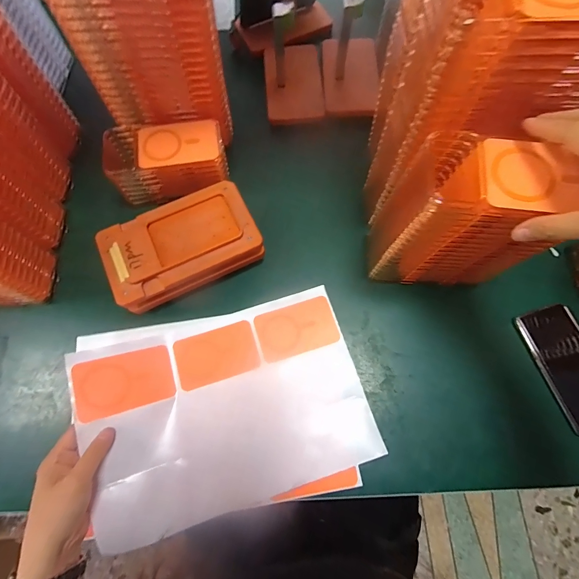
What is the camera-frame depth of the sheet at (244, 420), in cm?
40.8
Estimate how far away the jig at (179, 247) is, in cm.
44.1
